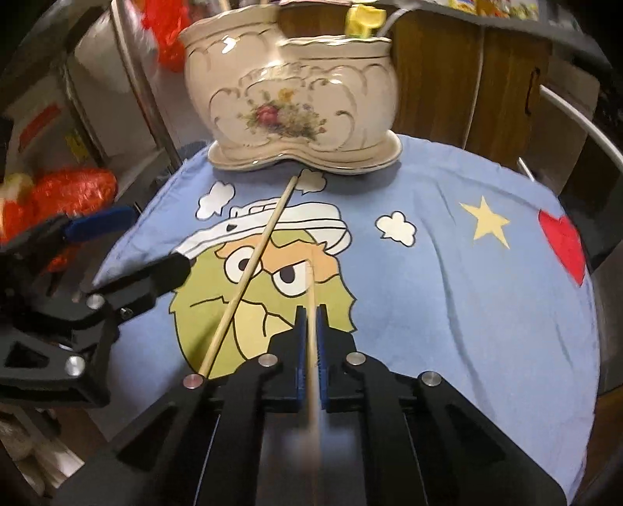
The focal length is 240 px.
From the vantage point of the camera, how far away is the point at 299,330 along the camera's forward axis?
101 millimetres

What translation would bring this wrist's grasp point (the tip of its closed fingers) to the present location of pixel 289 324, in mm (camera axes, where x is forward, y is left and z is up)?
(0, 12, -2)

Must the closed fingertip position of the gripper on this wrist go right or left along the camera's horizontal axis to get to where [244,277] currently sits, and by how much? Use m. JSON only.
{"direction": "left", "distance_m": 0.042}

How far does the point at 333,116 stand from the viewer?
13.9cm

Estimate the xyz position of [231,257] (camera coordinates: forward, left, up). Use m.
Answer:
(0.161, 0.054, -0.001)

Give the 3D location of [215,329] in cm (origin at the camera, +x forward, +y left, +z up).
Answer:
(13.2, 5.6, -4.4)

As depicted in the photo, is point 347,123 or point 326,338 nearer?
point 326,338

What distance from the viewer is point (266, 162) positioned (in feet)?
0.628

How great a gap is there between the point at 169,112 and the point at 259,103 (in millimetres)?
903

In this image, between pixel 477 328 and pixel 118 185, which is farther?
pixel 118 185

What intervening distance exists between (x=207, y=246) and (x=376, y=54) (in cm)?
18.3

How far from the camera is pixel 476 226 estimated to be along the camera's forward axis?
5.96 inches

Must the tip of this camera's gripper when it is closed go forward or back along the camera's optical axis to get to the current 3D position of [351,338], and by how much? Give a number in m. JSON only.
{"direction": "back", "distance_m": 0.035}

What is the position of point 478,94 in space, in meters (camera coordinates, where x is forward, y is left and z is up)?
(0.617, -0.690, 0.653)

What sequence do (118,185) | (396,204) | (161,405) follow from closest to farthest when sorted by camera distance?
1. (161,405)
2. (396,204)
3. (118,185)

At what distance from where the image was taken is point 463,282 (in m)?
0.128

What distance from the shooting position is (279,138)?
7.12 inches

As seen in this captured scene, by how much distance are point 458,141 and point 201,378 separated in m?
1.228

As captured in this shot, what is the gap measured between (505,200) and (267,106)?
0.222m

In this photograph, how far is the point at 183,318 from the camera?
137mm

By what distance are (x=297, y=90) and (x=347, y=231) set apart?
105 mm

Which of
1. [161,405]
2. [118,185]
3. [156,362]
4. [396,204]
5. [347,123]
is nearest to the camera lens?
[161,405]

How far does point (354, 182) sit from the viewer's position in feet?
0.632

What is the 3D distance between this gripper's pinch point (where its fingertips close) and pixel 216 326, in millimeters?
57

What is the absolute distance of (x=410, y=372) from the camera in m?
0.105

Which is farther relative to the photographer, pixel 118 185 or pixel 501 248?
pixel 118 185

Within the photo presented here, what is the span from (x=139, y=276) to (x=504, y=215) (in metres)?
0.253
